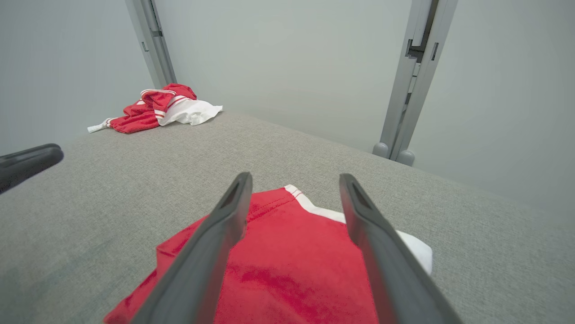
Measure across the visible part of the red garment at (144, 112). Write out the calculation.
Physical size ≈ 17.6 cm
Endpoints: (118, 131), (183, 85)
Size in the image = √((183 − 118)² + (131 − 85)²) = 80 px
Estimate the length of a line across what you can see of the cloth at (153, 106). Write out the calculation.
Physical size ≈ 7.4 cm
Endpoints: (151, 89), (156, 126)
Size in the image = √((156 − 151)² + (126 − 89)²) = 37 px
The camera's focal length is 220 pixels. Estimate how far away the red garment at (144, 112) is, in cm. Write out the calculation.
Depth = focal length × physical size ÷ size in the image = 220 × 17.6 ÷ 80 = 48.4 cm
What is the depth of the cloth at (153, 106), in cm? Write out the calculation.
Depth = focal length × physical size ÷ size in the image = 220 × 7.4 ÷ 37 = 44.0 cm
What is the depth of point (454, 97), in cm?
48.0
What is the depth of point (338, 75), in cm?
60.3
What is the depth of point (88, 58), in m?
0.734
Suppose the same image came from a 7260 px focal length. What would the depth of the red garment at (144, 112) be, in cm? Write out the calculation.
Depth = focal length × physical size ÷ size in the image = 7260 × 17.6 ÷ 80 = 1597.2 cm
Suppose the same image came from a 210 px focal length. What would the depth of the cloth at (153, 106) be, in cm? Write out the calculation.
Depth = focal length × physical size ÷ size in the image = 210 × 7.4 ÷ 37 = 42.0 cm
